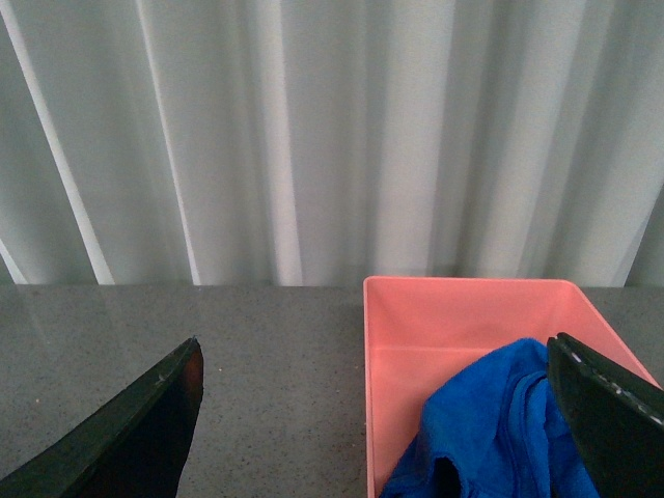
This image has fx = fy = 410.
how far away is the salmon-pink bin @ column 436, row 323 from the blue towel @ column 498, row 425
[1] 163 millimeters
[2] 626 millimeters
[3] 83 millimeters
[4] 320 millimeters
1
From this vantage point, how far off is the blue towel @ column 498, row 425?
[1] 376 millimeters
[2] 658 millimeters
1
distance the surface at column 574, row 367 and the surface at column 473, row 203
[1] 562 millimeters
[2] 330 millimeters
1
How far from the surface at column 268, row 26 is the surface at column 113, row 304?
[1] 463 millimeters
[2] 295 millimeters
1
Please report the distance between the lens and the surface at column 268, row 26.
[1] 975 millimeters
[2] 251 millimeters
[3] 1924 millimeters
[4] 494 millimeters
4
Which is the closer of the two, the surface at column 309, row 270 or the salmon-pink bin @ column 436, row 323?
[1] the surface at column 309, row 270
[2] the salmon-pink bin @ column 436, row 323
2
